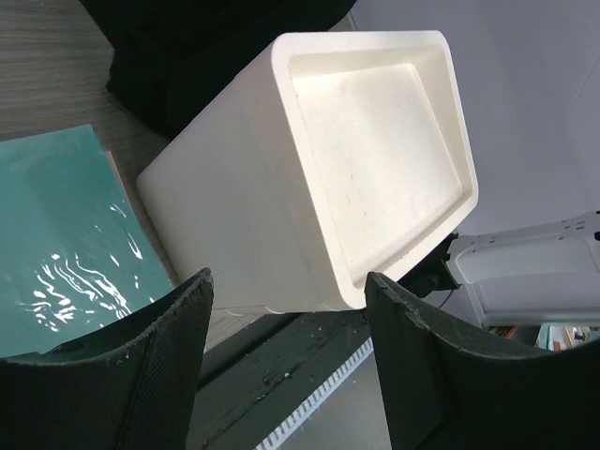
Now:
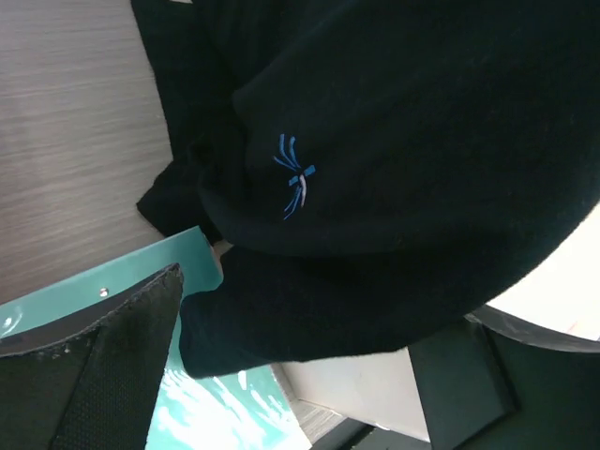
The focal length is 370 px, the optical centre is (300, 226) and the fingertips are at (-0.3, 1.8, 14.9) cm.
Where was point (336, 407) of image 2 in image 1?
[231, 306]
